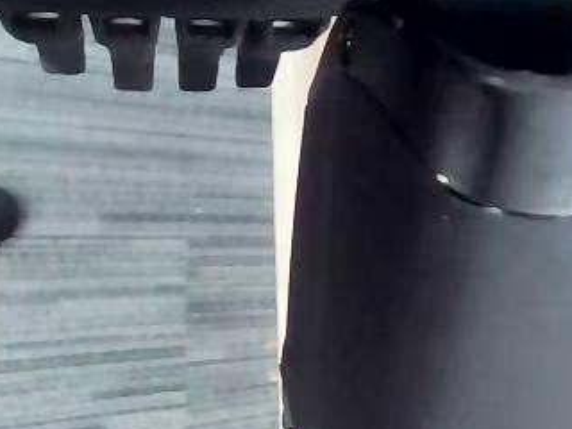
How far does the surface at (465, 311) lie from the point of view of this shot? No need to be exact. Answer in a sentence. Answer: The depth of the surface at (465, 311) is 5 cm.
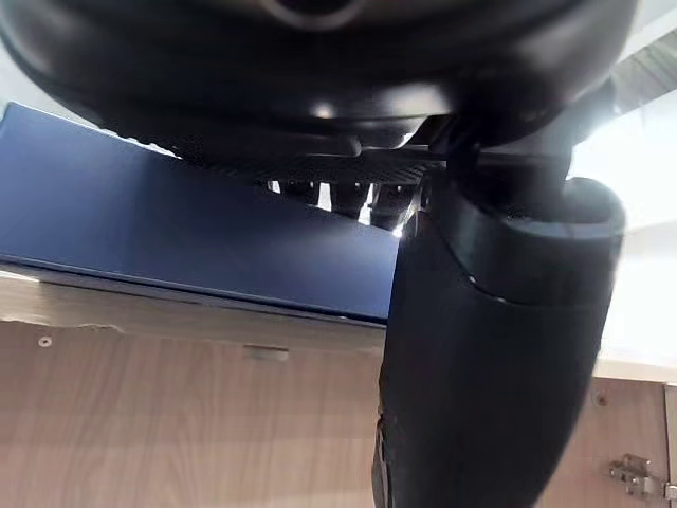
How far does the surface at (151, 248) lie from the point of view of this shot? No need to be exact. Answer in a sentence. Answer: The depth of the surface at (151, 248) is 8 cm.
